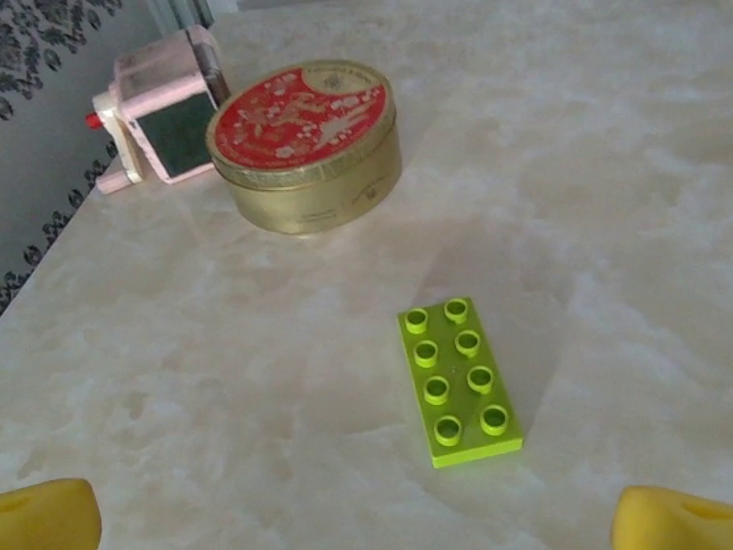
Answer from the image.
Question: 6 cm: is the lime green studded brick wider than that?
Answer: No

